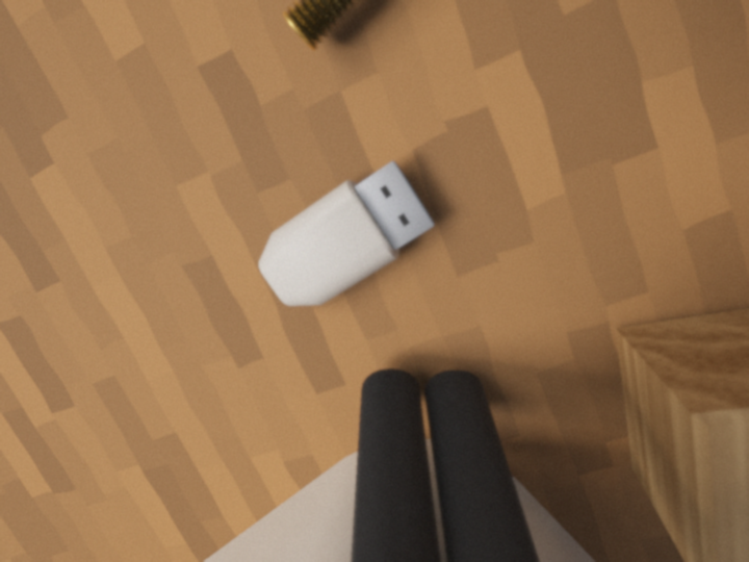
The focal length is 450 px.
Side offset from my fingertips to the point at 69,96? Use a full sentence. The lateral shift required before the jaws line up with the point at 69,96 is 0.075 m to the left.
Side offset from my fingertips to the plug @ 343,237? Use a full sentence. The lateral shift required before the jaws line up with the plug @ 343,237 is 0.016 m to the left.
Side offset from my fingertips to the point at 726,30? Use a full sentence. The lateral shift required before the jaws line up with the point at 726,30 is 0.047 m to the right.
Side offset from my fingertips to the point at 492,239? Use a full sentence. The lateral shift required before the jaws line up with the point at 492,239 is 0.013 m to the right.
